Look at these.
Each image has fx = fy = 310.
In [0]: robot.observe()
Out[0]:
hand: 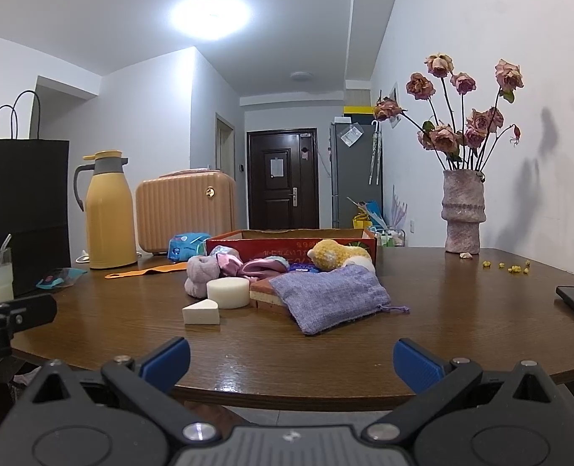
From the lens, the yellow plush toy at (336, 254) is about 508 mm away.
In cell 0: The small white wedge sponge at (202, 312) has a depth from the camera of 342 mm.
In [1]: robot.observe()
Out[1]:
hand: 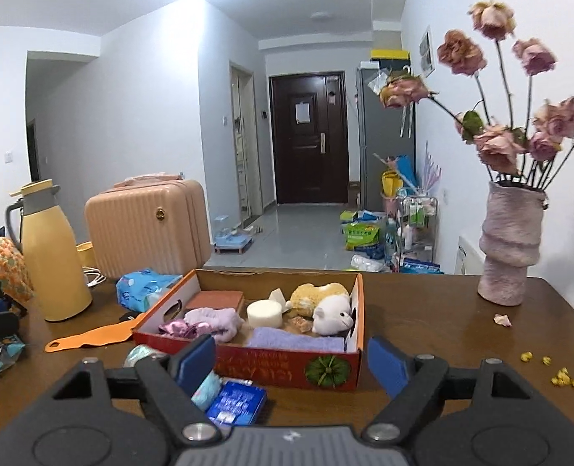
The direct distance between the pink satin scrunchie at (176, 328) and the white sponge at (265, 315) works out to 146 mm.
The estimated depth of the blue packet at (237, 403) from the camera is 319 mm.
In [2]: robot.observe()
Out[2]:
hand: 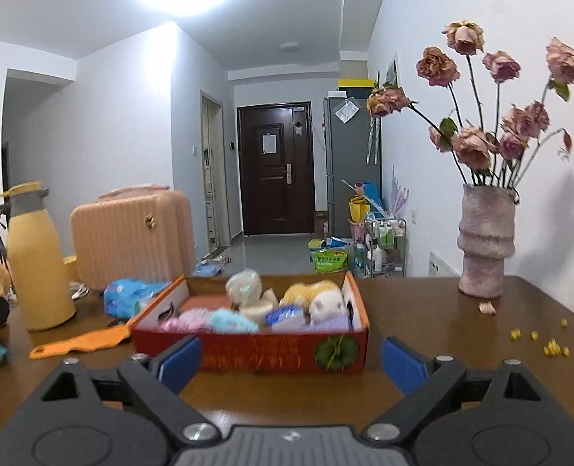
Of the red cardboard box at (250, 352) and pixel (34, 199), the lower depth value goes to the red cardboard box at (250, 352).
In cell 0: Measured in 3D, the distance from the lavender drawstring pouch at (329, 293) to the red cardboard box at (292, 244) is 240 mm.
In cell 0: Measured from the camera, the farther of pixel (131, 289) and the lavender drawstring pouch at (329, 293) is pixel (131, 289).
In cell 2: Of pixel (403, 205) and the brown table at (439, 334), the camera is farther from pixel (403, 205).
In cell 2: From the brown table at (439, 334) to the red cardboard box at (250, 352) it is 306 mm.
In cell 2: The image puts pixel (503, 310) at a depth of 495 mm.
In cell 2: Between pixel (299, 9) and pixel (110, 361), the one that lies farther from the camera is pixel (299, 9).
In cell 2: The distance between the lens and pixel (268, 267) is 3371 mm.
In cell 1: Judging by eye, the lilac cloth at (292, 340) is 425 mm from the camera.
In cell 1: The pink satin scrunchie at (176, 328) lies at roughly 442 mm from the camera.
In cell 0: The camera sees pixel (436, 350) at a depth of 255 mm.
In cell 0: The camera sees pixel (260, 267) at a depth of 459 mm.
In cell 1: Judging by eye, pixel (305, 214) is 4402 mm from the camera.
